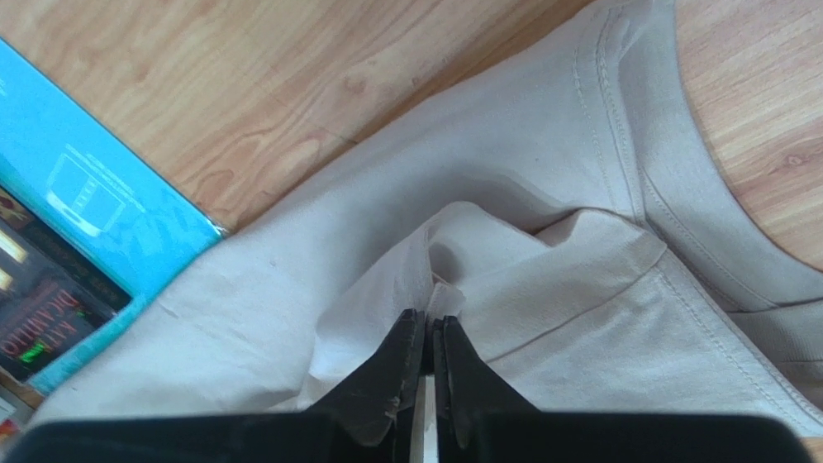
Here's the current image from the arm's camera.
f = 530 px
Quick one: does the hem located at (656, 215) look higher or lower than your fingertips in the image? higher
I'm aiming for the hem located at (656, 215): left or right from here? right
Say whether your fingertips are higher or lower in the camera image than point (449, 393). higher
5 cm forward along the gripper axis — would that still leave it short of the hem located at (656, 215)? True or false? true
